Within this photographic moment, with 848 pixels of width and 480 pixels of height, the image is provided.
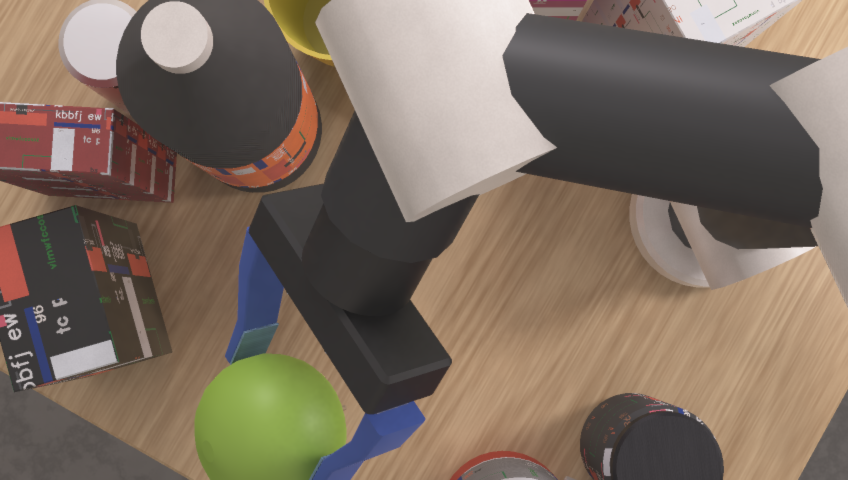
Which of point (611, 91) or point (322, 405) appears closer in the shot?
point (611, 91)

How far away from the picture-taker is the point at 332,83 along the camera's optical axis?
0.906 meters

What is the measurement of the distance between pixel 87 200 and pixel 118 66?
0.828ft

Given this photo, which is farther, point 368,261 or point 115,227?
point 115,227

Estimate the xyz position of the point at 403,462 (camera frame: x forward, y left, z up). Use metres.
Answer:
(0.892, 0.014, -0.150)

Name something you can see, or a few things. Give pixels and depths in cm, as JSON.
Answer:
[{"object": "box", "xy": [83, 154], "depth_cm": 71.1}]

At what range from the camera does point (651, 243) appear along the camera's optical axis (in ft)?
2.841

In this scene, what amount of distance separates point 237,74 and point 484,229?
30.5 cm

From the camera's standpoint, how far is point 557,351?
0.897 metres

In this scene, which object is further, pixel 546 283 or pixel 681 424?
pixel 546 283

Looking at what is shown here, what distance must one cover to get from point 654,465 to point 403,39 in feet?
1.265

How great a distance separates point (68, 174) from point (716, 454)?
0.397 meters

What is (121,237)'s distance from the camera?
32.92 inches

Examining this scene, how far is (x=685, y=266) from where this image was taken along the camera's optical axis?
865 mm

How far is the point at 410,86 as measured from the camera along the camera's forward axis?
0.458 metres

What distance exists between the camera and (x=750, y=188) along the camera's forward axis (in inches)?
17.40

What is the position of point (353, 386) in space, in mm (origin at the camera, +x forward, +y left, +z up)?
(547, 29, -61)

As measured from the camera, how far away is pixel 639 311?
2.948 ft
